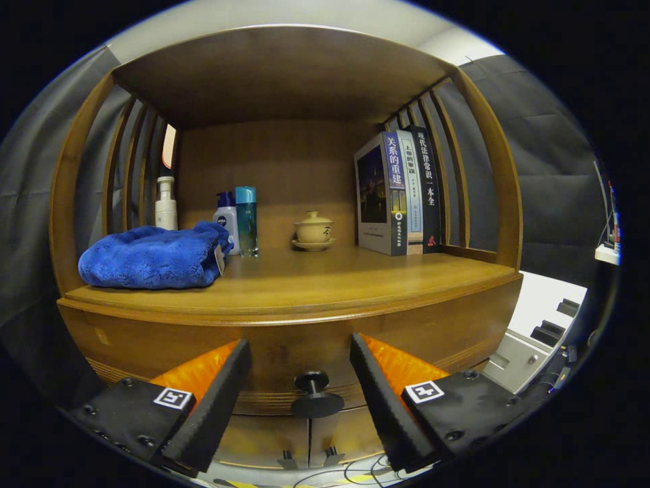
If I'm looking through this camera, how far away is the spot at pixel (414, 240)? Seen from the camera, the spot at pixel (414, 240) lies at a depth of 37.7 cm.
Next, the distance between the spot at pixel (248, 135) and the spot at pixel (441, 390). The estimated distance from the spot at pixel (441, 390) to the spot at pixel (248, 135) is 63.4 cm.
Is the spot at pixel (210, 299) more in the foreground than the spot at pixel (355, 135)? yep
Distance, the spot at pixel (210, 299) to the spot at pixel (414, 240)? The distance separating the spot at pixel (210, 299) and the spot at pixel (414, 240) is roughly 33.9 cm.
distance camera the spot at pixel (185, 122) Seen from the camera, the spot at pixel (185, 122) lies at a depth of 40.5 cm.
From the camera, how far is the spot at pixel (263, 402)? The spot at pixel (263, 402) has a depth from the camera of 14.5 cm.
Which has the larger depth value, the spot at pixel (441, 390) or the spot at pixel (248, 135)? In terms of distance to the camera, between the spot at pixel (441, 390) and the spot at pixel (248, 135) the larger belongs to the spot at pixel (248, 135).
how far the spot at pixel (185, 122) from the spot at pixel (355, 135) The segment joining the spot at pixel (185, 122) and the spot at pixel (355, 135) has a length of 46.0 cm.
